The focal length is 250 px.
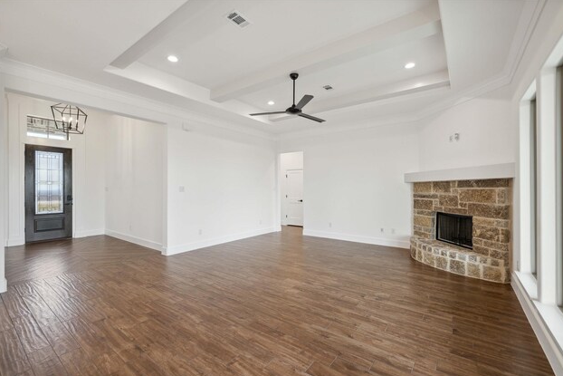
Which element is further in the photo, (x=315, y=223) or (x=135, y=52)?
(x=315, y=223)

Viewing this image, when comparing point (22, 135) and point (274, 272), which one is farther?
point (22, 135)

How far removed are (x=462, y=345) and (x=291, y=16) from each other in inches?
136

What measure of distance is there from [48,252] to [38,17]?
15.4 feet

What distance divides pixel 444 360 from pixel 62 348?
3055 millimetres

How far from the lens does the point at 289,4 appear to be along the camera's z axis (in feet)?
8.16

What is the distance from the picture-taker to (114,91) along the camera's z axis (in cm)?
413

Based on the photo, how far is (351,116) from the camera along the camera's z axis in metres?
5.66

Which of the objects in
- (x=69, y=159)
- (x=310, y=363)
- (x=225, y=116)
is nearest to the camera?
(x=310, y=363)

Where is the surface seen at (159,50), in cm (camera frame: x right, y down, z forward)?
(-162, -183, 338)

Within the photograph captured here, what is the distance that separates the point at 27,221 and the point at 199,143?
458cm

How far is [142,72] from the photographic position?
3.84m

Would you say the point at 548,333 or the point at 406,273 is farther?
the point at 406,273

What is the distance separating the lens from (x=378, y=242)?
573cm

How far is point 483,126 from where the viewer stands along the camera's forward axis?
380 cm

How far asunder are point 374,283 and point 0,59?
18.2 ft

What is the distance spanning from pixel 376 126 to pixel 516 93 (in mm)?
2851

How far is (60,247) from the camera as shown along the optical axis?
5577 millimetres

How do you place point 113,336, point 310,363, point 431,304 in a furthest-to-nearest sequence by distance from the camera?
1. point 431,304
2. point 113,336
3. point 310,363

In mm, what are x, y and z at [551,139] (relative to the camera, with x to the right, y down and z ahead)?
(2331, -413, 2143)

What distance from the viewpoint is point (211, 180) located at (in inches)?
230

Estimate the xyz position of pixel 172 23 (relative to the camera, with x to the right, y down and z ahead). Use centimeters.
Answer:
(-112, -169, 260)

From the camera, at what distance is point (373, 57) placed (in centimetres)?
343
